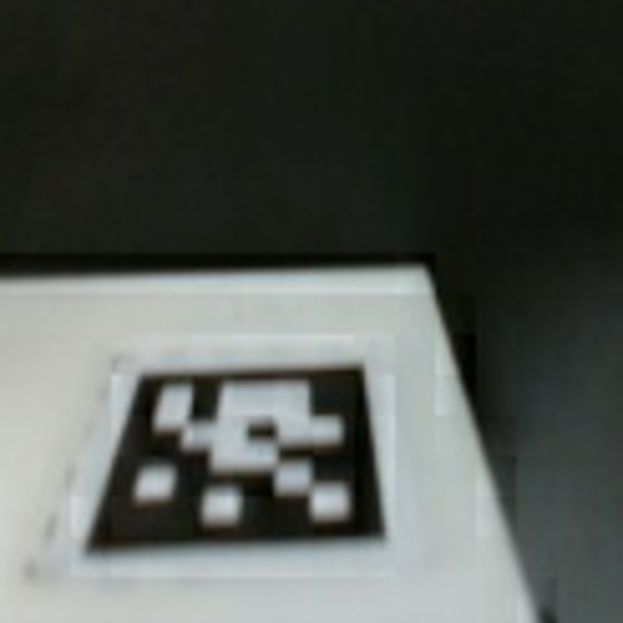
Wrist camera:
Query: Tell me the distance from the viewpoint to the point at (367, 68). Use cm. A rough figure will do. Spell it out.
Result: Eight centimetres.
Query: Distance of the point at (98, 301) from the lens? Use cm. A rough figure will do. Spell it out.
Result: Eight centimetres.
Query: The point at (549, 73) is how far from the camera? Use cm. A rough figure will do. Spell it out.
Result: Eight centimetres.
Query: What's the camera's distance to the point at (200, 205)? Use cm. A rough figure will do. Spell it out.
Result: Nine centimetres.
